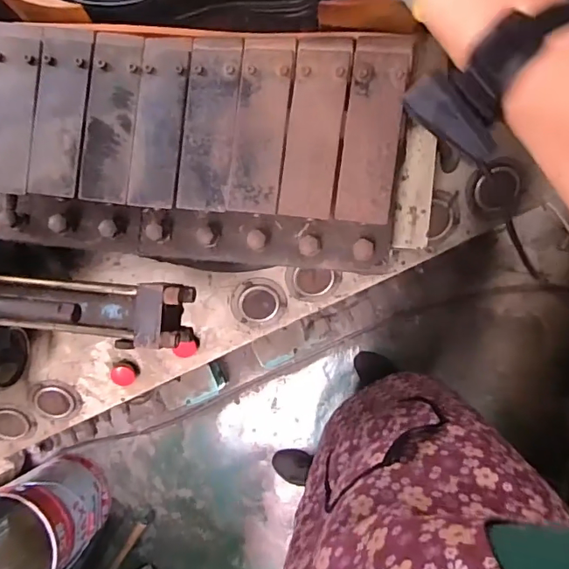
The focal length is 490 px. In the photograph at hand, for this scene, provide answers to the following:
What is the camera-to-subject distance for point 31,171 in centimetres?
45.4

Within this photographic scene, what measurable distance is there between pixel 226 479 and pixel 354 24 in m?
1.448

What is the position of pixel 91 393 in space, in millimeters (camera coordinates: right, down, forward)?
(-344, 195, 849)

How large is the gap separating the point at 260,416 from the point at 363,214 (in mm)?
1237

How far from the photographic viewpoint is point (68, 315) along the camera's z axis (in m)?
0.443

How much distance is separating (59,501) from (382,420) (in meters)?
1.146

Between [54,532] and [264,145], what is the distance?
1.303 meters

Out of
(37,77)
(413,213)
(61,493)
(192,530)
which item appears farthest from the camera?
(192,530)

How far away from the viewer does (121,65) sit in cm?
45.7

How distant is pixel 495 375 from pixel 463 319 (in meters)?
0.185

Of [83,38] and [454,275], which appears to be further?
[454,275]

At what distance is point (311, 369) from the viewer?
1516 millimetres

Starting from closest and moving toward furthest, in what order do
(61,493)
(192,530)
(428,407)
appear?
(428,407)
(61,493)
(192,530)

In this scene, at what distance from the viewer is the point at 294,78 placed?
1.446ft

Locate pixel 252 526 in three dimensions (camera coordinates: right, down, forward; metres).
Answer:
(-0.105, 0.778, 1.559)

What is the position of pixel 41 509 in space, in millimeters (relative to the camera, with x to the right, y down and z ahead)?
(-674, 623, 1315)

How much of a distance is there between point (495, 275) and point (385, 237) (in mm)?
1046

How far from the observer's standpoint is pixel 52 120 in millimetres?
455

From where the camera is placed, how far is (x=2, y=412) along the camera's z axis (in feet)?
2.738

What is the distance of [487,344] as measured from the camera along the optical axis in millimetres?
1450

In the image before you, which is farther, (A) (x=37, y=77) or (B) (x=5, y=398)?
(B) (x=5, y=398)

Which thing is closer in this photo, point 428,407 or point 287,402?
point 428,407

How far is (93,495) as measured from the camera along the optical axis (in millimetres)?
1506
